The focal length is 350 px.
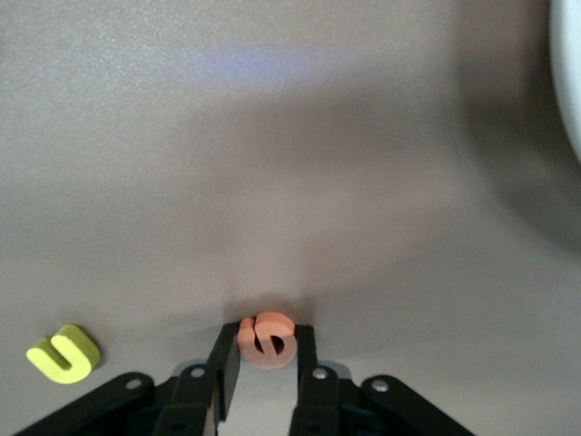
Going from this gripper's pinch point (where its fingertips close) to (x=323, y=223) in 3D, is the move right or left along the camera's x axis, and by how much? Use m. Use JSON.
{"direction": "right", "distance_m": 0.023}

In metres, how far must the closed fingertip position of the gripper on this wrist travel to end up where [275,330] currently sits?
0.020

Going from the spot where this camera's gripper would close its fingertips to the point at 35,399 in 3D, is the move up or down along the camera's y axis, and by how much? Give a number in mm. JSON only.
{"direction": "down", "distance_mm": 30}

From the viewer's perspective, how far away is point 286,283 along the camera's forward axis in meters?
0.149

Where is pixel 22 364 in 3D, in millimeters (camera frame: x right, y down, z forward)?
(-129, 69, 166)

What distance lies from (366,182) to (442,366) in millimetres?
99

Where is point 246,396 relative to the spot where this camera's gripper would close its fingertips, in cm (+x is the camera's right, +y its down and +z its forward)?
(-1.2, 2.7, 0.8)

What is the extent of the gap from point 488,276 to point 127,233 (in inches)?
5.92

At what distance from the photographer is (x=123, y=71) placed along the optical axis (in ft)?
0.392

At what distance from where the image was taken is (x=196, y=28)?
11.5 centimetres

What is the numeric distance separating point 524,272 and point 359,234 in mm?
72

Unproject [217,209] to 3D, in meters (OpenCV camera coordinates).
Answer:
(-0.029, -0.004, 0.137)

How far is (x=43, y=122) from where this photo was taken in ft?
0.412

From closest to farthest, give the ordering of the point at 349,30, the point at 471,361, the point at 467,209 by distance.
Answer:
the point at 349,30, the point at 467,209, the point at 471,361

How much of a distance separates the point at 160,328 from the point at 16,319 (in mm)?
64

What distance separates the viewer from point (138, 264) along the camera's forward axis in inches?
5.75

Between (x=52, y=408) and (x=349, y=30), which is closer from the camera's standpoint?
(x=349, y=30)

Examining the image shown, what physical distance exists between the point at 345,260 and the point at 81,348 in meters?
0.123

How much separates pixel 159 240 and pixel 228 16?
3.40 inches

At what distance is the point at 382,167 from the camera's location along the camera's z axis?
5.15 inches

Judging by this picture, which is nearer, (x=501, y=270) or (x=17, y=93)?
(x=17, y=93)

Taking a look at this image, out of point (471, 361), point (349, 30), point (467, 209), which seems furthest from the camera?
point (471, 361)

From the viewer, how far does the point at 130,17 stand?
0.114 metres

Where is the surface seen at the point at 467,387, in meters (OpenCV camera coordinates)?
(0.085, 0.082, 0.169)

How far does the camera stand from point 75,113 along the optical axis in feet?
0.409

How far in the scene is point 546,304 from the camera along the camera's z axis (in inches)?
5.96
